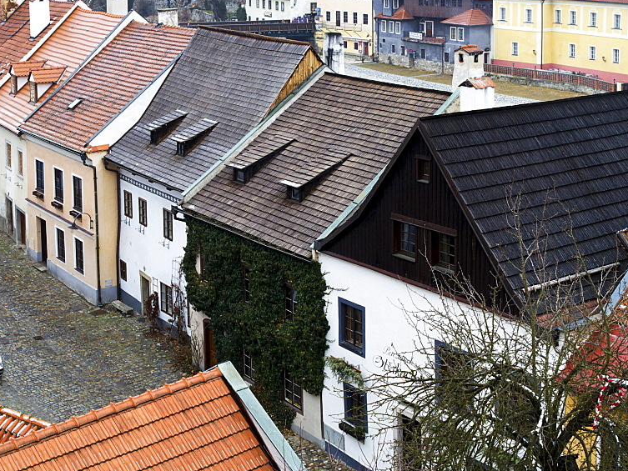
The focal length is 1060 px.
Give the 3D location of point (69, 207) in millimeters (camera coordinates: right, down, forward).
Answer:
(-7579, -880, 32671)

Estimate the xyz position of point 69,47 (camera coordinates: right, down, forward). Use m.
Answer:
(-8.89, -6.83, 38.33)

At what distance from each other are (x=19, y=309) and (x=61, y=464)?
20.4m

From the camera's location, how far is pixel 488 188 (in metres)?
18.5

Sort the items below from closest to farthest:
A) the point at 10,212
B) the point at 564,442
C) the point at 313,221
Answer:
the point at 564,442, the point at 313,221, the point at 10,212

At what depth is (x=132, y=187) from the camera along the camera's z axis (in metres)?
30.5

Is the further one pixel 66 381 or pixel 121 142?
pixel 121 142

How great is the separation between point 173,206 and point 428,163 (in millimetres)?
10177

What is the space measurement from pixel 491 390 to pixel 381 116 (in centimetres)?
1264

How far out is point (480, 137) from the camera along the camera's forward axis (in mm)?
19077

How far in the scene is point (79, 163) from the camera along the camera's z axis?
31.6m

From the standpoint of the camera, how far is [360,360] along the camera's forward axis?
21389mm

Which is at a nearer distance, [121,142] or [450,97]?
[450,97]

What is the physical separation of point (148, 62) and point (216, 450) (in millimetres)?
22905

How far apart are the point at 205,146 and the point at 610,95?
10909 millimetres

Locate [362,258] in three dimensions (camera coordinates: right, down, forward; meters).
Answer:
(0.95, 0.46, 20.94)

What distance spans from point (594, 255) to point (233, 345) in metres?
9.53

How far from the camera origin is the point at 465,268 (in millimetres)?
18413

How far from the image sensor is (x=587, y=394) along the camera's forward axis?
12.6 meters

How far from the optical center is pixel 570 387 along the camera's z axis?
43.2 feet

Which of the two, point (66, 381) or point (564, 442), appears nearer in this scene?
point (564, 442)

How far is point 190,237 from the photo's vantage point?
26558 millimetres

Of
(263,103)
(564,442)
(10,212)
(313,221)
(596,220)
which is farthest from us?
(10,212)
